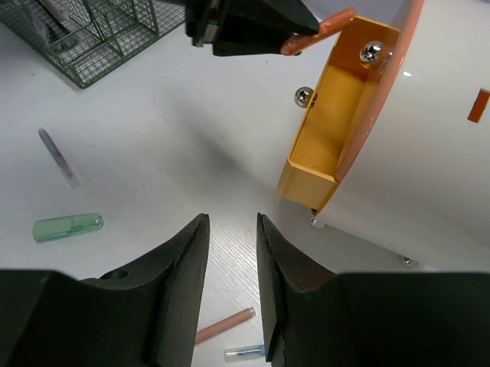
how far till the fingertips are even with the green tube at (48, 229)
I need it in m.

0.117 m along the approach axis.

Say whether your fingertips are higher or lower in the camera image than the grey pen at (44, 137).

In the camera image, the fingertips appear lower than the grey pen at (44, 137).

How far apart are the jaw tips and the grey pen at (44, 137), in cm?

approx 43.9 cm

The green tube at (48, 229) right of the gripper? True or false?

false

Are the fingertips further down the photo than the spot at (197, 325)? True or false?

False.

